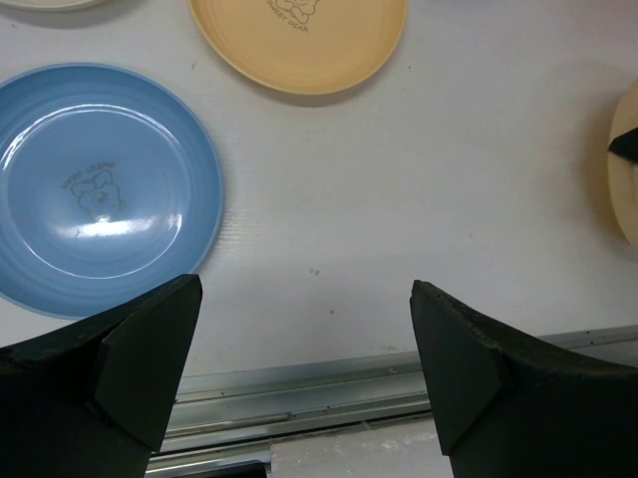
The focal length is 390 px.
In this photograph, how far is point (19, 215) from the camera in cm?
30.0

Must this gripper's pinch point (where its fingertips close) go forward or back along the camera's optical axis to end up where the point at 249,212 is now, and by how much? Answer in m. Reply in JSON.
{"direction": "forward", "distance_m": 0.197}

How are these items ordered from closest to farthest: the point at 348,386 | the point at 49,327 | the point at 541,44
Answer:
1. the point at 49,327
2. the point at 348,386
3. the point at 541,44

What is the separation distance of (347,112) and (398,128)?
53 mm

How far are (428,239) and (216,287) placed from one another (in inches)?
8.04

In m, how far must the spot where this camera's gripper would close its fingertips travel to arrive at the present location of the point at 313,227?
0.21

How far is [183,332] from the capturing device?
0.443 ft

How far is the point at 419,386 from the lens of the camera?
378mm

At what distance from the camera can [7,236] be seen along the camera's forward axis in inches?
11.64

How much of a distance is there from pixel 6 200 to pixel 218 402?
9.19 inches

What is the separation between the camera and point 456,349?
10.0cm

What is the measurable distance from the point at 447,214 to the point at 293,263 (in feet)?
0.53

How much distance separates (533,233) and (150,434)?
0.41 meters

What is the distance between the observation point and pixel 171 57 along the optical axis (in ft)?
1.10

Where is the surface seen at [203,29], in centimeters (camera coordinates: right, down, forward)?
(-9.6, -17.8, 32.4)

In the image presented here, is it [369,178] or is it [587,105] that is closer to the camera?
[369,178]

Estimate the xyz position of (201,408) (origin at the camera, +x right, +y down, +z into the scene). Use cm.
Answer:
(-10.1, 14.3, 33.4)

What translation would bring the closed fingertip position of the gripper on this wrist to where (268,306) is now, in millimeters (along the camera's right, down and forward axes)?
(-39, 40, 198)

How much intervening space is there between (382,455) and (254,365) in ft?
0.48

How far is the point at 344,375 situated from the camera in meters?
0.36

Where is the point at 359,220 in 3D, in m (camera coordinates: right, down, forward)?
(0.038, -0.021, 0.368)

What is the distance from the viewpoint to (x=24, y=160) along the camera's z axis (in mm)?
302

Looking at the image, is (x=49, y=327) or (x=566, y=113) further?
(x=566, y=113)

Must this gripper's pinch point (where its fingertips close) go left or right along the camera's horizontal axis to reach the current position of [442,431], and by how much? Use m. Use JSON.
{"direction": "right", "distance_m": 0.041}

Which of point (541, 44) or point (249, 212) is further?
point (541, 44)

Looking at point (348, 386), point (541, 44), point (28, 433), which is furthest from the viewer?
point (541, 44)

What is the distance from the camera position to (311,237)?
35.8 centimetres
